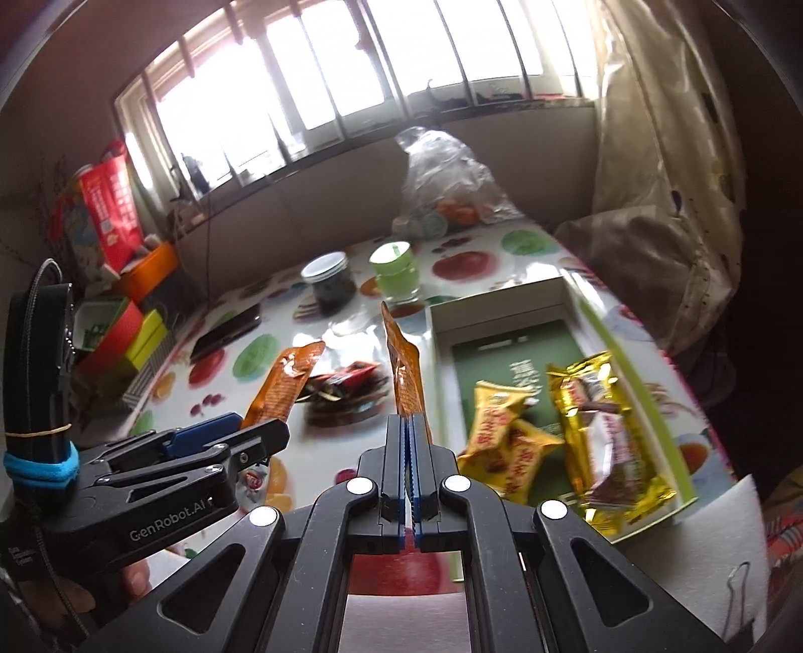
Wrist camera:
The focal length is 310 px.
Operator: Estimate the camera-relative 3D coordinates of the green jar. Units: mm. Axes: x right, y up, z backward.
Robot: [-11, 101, -369]
Operator: Tell me the x, y and z of the phone as seen from the camera, in mm, with x right, y up, z backward.
Robot: [-271, 38, -497]
